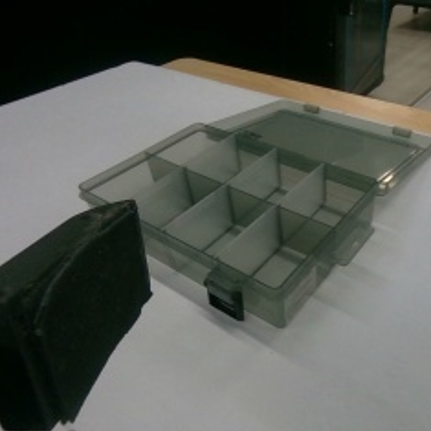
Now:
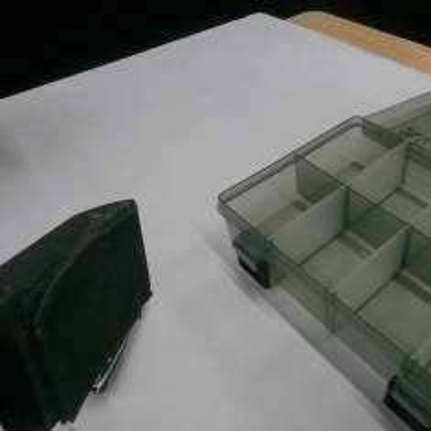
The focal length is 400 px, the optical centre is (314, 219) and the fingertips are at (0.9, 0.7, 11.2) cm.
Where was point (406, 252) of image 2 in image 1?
[232, 209]
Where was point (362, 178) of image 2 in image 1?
[198, 162]
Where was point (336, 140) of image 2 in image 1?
[183, 142]
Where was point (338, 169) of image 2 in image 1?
[184, 161]
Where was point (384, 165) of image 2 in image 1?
[215, 152]
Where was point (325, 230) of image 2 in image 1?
[172, 205]
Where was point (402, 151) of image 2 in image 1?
[231, 142]
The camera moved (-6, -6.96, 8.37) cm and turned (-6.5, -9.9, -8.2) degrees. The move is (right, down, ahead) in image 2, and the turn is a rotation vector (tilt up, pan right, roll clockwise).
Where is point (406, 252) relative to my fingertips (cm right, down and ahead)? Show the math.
In image 1: (232, 209)
Lens distortion: small
Without the rotation = (232, 209) rotated by (6.5, 9.9, 8.2) degrees = (307, 157)
Shift in x = 307 - 406 = -99 px
Pixels from centre = 307 - 314 = -7 px
Depth = (focal length · move right - pixels from centre · move ahead) / shift = (400 · (-6) - (-7) · 8.37) / (-99) = (-2400 - (-58.59)) / (-99) = -2341.41 / (-99) = 23.7 cm
Right of the camera = (x - centre x) · depth / focal length = (406 - 314) · 23.7 / 400 = 5.5 cm
Down from the camera = (y - centre y) · depth / focal length = (252 - 219) · 23.7 / 400 = 2.0 cm
Offset = (right, down, depth) - fingertips = (5.5, 2.0, 23.7) - (0.9, 0.7, 11.2) = (4.6, 1.3, 12.5) cm
Would the fingertips close on that exact spot? no
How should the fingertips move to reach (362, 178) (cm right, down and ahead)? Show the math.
In image 1: (198, 162)
Lens distortion: small
Without the rotation = (198, 162) rotated by (6.5, 9.9, 8.2) degrees = (280, 106)
Shift in x = 280 - 362 = -82 px
Pixels from centre = 280 - 314 = -34 px
Depth = (focal length · move right - pixels from centre · move ahead) / shift = (400 · (-6) - (-34) · 8.37) / (-82) = (-2400 - (-284.58)) / (-82) = -2115.42 / (-82) = 25.8 cm
Right of the camera = (x - centre x) · depth / focal length = (362 - 314) · 25.8 / 400 = 3.1 cm
Down from the camera = (y - centre y) · depth / focal length = (178 - 219) · 25.8 / 400 = -2.6 cm
Offset = (right, down, depth) - fingertips = (3.1, -2.6, 25.8) - (0.9, 0.7, 11.2) = (2.2, -3.3, 14.6) cm
Would the fingertips close on that exact spot? no
